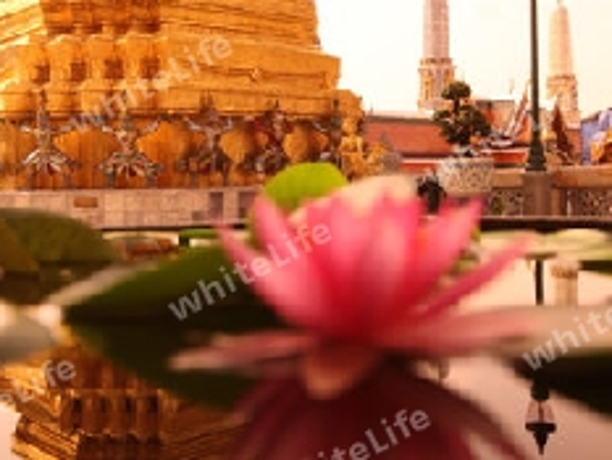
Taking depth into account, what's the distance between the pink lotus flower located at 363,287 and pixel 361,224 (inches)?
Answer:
Around 1 in.
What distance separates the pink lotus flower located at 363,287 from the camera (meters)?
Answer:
Its depth is about 0.51 m.
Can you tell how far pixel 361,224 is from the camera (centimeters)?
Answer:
Looks like 50 cm.
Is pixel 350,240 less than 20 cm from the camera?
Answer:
No
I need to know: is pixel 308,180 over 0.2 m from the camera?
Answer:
Yes
